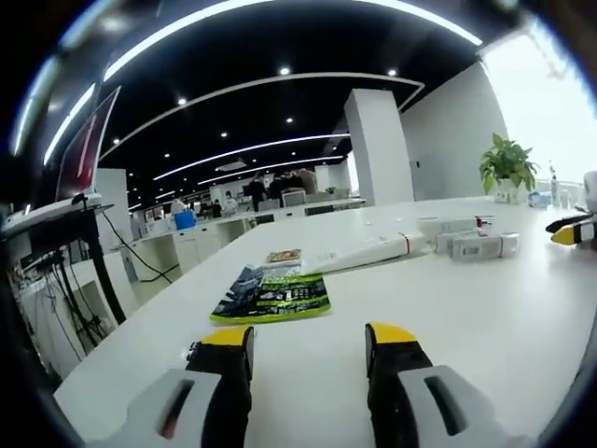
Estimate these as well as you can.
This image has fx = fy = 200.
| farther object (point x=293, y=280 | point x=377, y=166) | point x=377, y=166 |
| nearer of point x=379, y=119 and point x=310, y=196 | point x=379, y=119 |
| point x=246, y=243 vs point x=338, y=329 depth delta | 42.1cm |
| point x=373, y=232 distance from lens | 44.3cm |
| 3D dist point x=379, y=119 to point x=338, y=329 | 292.2cm |
